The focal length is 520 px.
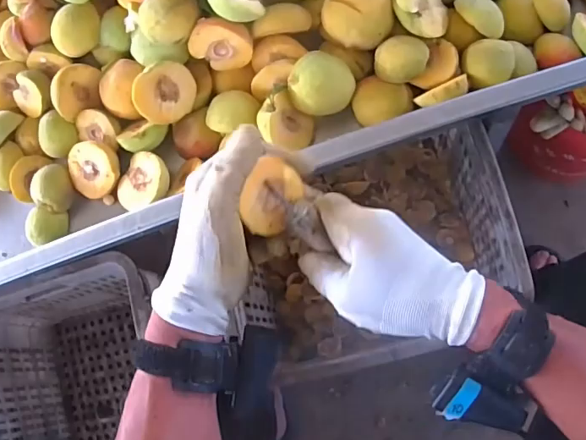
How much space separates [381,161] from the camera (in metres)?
0.810

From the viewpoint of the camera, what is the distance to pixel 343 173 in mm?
850

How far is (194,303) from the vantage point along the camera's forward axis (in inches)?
13.19

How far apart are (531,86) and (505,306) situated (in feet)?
0.680

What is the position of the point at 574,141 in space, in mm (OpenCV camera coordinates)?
(406, -113, 664)

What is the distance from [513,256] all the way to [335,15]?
13.04 inches

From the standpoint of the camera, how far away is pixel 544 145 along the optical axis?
707 mm

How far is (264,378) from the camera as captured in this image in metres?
0.388

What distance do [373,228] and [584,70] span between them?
0.258 metres

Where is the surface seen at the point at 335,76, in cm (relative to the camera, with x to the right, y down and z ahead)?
(3.9, -12.9, 45.8)

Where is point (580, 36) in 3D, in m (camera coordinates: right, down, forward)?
(0.282, -0.178, 0.427)

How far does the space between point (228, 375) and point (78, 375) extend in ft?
2.153

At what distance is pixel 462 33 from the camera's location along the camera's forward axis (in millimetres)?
456

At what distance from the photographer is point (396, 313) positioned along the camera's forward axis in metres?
0.316

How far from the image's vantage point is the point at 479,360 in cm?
31.5

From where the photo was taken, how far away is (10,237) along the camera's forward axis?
21.64 inches
